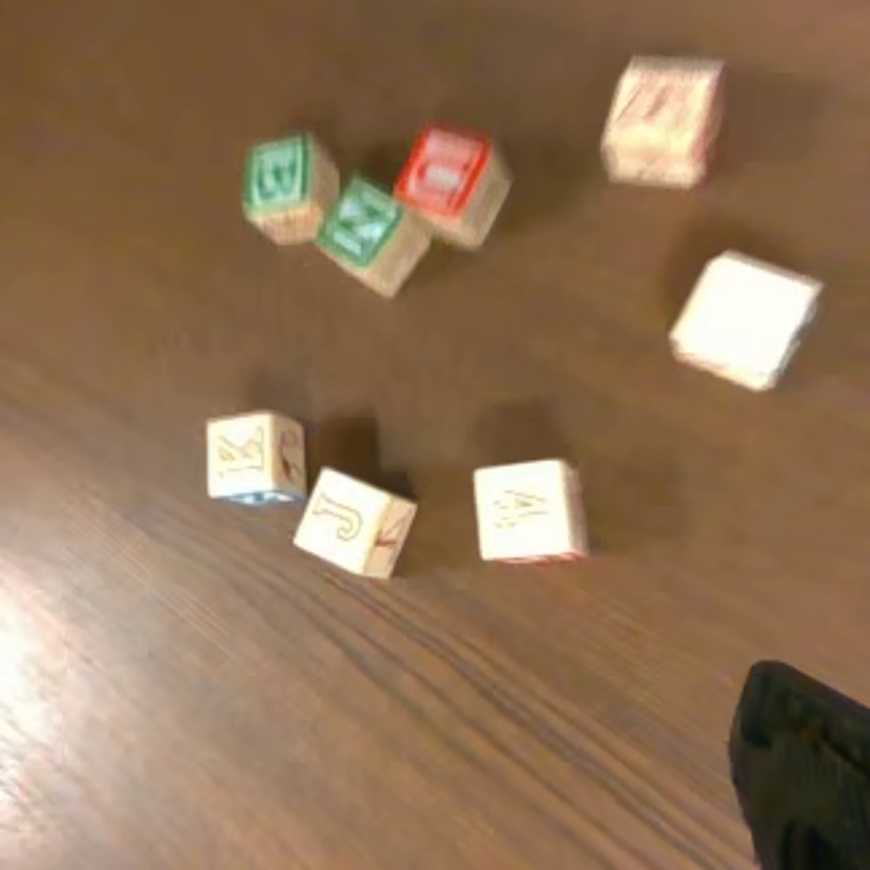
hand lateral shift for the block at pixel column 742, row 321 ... Right: 13cm
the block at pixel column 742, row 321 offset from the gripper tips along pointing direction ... 18cm
